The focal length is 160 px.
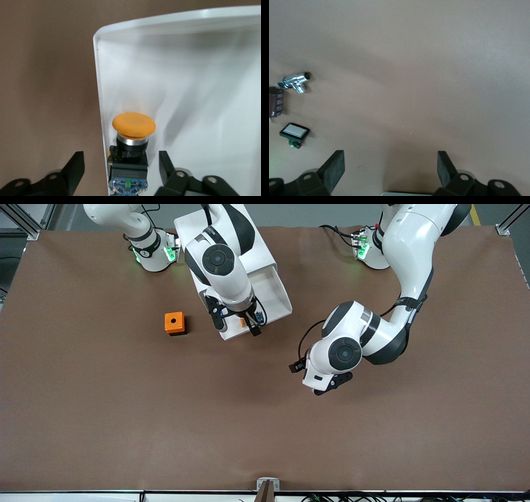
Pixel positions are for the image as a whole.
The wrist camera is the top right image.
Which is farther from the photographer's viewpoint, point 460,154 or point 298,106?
point 460,154

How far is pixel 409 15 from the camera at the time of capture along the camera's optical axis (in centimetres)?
25.9

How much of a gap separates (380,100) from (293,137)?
0.697 feet

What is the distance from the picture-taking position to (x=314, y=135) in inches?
15.03

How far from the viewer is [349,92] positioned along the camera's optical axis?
326 millimetres

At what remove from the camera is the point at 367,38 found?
27.8cm

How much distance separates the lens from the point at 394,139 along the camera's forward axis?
1.221 feet

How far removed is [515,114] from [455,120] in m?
0.121

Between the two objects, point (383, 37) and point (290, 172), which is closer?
point (383, 37)

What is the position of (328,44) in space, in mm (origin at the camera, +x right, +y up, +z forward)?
(-131, 101, 286)

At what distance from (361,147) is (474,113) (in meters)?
0.273

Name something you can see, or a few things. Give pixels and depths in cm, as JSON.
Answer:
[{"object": "silver fitting", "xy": [295, 81], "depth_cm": 30.1}, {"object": "dark cylinder", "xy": [275, 102], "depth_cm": 32.4}]

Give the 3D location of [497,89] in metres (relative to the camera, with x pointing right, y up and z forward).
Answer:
(0.187, 0.020, 0.304)

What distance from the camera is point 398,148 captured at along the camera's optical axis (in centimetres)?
38.2

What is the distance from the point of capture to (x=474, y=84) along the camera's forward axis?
0.302 meters

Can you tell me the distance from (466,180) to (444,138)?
27.1cm

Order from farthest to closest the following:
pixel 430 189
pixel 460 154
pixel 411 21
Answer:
pixel 430 189 → pixel 460 154 → pixel 411 21

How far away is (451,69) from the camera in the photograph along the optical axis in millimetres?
292
